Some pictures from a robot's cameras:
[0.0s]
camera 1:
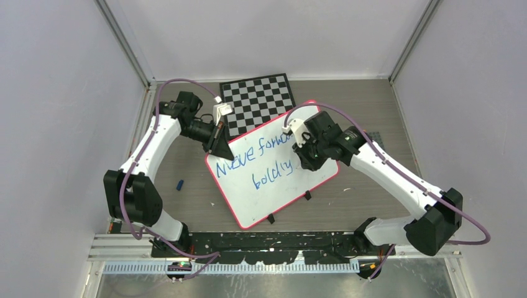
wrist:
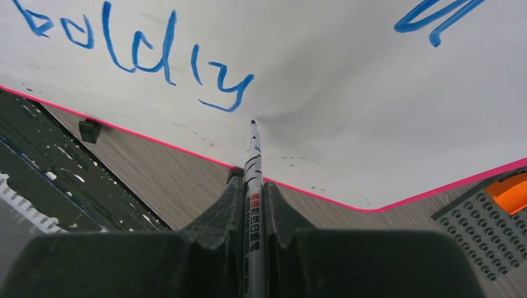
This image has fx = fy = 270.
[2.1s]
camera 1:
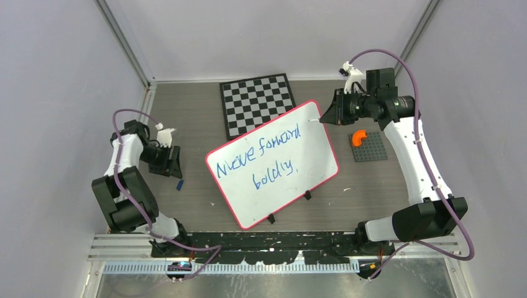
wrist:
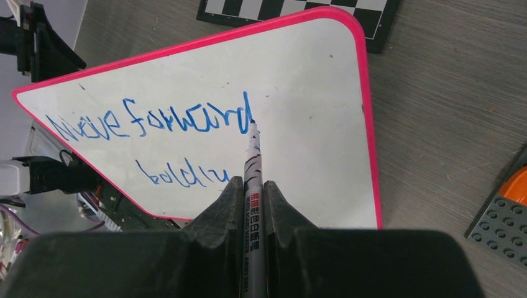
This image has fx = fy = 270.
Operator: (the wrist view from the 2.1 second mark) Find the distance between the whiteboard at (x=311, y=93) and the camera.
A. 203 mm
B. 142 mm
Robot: A.
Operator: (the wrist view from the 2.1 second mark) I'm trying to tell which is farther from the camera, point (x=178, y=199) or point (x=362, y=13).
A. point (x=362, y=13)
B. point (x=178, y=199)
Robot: B.
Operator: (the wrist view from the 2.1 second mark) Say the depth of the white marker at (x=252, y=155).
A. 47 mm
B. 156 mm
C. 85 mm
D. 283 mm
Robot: B.
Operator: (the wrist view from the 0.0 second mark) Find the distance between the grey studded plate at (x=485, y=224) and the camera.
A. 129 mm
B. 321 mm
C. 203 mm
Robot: B.
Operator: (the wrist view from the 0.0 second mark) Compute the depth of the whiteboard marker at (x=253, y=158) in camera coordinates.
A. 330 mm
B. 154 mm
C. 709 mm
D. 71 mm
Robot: B.
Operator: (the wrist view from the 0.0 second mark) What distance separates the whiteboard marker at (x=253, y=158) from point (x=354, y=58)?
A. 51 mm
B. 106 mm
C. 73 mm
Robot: C.
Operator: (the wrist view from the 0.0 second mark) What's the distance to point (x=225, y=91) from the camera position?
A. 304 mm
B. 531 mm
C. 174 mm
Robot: C.
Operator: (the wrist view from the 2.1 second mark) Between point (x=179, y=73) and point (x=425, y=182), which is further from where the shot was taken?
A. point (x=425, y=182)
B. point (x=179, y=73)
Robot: A.
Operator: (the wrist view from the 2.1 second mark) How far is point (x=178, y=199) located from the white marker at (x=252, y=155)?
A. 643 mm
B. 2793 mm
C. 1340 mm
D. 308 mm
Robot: D.
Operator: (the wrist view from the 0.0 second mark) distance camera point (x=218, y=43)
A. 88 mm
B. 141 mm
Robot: B.
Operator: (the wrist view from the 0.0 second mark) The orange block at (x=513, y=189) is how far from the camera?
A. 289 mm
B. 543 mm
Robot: A.
